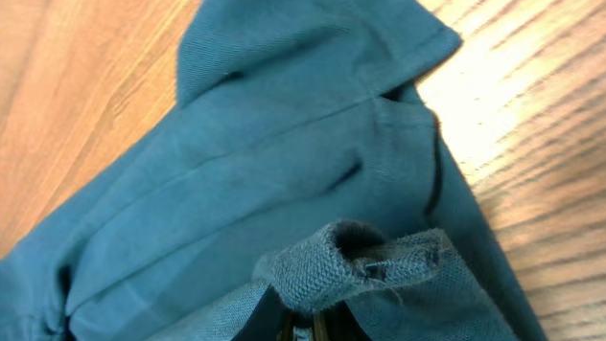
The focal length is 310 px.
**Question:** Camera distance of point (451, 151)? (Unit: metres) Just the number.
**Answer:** 0.136

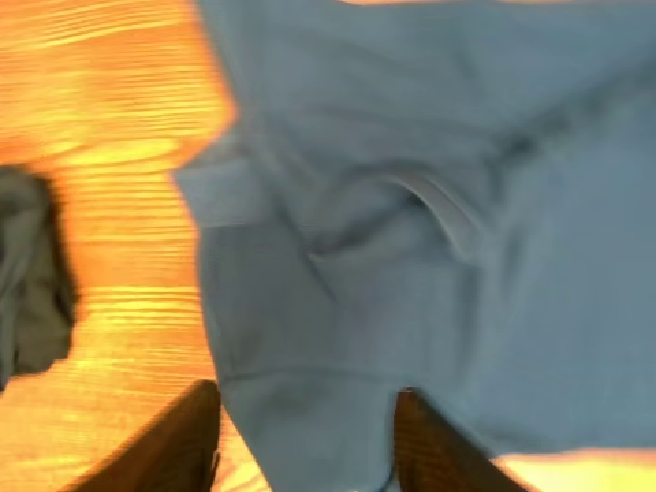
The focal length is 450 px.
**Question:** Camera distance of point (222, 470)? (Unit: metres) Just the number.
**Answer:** 0.393

